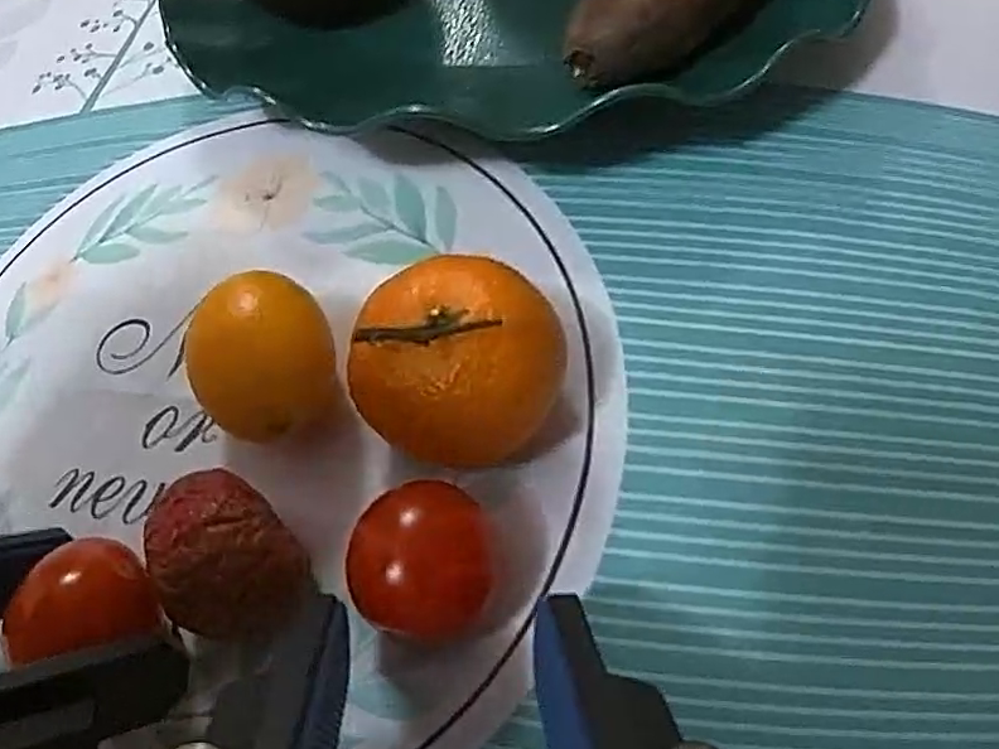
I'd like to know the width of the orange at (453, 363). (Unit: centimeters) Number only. 3.8
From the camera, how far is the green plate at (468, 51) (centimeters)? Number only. 20.6
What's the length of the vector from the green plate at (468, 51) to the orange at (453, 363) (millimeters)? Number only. 125
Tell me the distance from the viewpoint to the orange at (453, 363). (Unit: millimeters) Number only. 127
